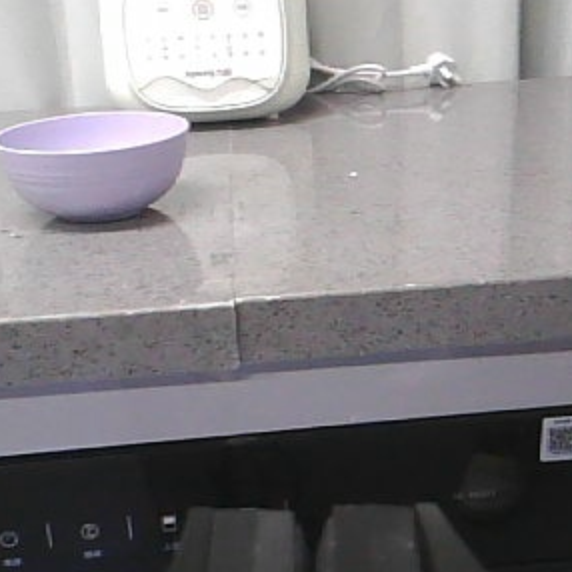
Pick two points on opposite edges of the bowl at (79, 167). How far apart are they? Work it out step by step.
True span ≈ 11.5 cm
Edges: (6, 172), (182, 161)
Apparent span = √((182 - 6)² + (172 - 161)²) = 176 px
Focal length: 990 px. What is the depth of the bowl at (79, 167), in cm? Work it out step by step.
Distance = focal length × true span / apparent span = 990 × 11.5 / 176 = 64.7 cm
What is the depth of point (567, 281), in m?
0.549
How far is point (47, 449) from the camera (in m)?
0.576
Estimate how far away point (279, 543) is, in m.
0.105
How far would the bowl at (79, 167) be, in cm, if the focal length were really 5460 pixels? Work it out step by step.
Distance = focal length × true span / apparent span = 5460 × 11.5 / 176 = 356.8 cm
